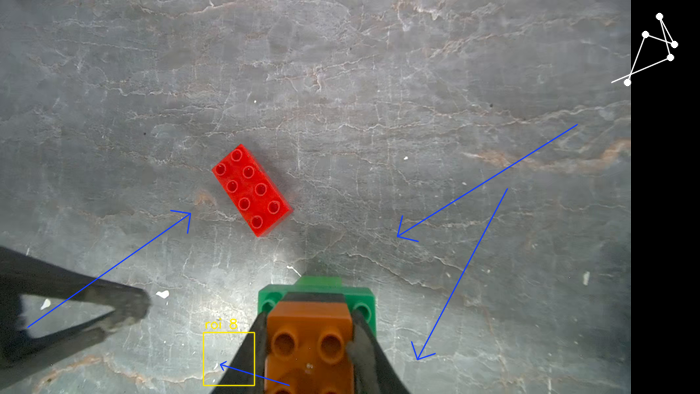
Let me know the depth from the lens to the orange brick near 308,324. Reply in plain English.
I'd say 8.1 centimeters.
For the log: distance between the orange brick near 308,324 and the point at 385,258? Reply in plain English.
My estimate is 10.8 centimeters.
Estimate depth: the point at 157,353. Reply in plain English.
About 18.5 centimeters.
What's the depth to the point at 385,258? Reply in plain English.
That's 17.2 centimeters.
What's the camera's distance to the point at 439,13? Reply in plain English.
Depth: 18.7 centimeters.
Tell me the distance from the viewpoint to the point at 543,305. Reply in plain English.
Somewhere near 15.6 centimeters.
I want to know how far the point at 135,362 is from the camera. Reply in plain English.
About 18.6 centimeters.
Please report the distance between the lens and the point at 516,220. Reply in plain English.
The depth is 16.4 centimeters.
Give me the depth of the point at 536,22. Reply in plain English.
Somewhere near 17.7 centimeters.
